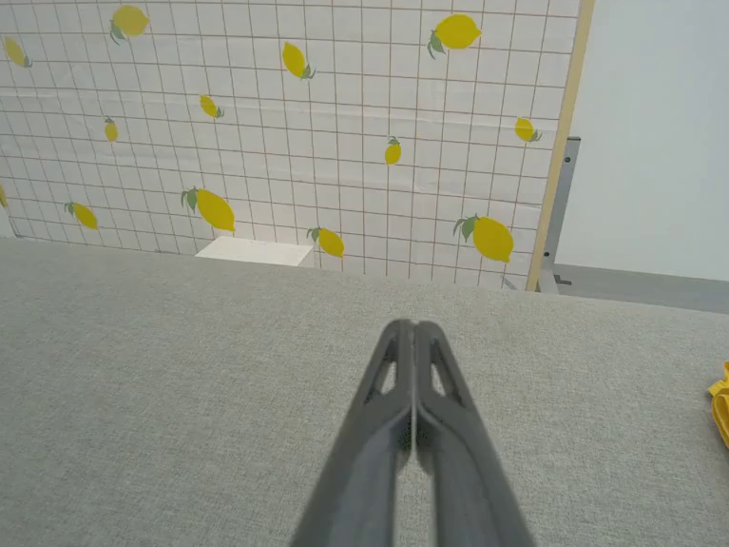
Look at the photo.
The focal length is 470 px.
Point (384, 312) vs point (195, 422), which is nearer the lens?

Point (195, 422) is the nearer one.

I'm wondering how far point (316, 144) is from point (325, 24). Use metres.

Somewhere around 0.202m.

Depth order question: does point (325, 24) come after point (104, 352) going away from the camera? True or false?

True.

Work out which of point (316, 144) and point (162, 528) is closer to the camera.

Point (162, 528) is closest.

